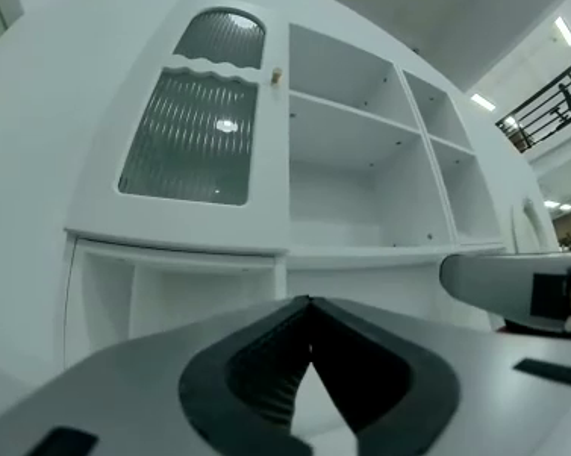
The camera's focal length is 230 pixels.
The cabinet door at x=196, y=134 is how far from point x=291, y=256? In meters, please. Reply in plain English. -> The actual distance between point x=291, y=256 and the cabinet door at x=196, y=134 is close to 0.235 m.
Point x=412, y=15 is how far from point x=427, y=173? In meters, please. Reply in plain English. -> The actual distance between point x=427, y=173 and point x=412, y=15 is close to 5.092 m.
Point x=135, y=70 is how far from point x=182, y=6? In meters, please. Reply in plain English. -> The actual distance between point x=182, y=6 and point x=135, y=70 is close to 0.263 m.
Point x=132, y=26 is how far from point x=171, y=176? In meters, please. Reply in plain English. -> The actual distance between point x=171, y=176 and point x=132, y=26 is close to 0.917 m.
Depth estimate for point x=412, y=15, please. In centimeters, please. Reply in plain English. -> Point x=412, y=15 is at a depth of 287.0 cm.
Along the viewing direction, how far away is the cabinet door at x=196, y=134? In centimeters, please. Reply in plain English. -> The cabinet door at x=196, y=134 appears at a camera distance of 31.9 cm.
